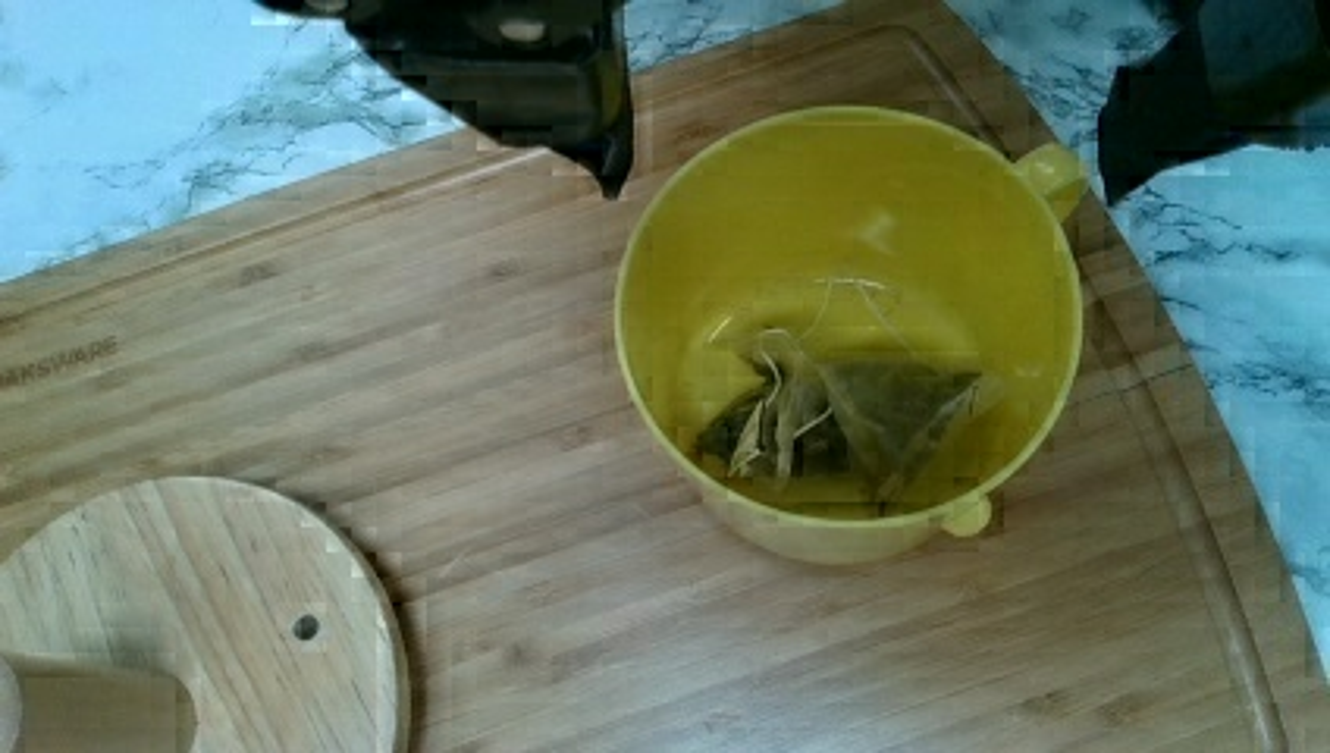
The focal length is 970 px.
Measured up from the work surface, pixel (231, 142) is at 0.0cm.
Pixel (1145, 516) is 1.7cm above the work surface.
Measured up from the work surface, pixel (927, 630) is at 1.7cm.
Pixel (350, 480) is 2.0cm above the work surface.
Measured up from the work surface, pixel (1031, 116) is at 1.5cm.
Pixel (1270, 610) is 1.7cm above the work surface.
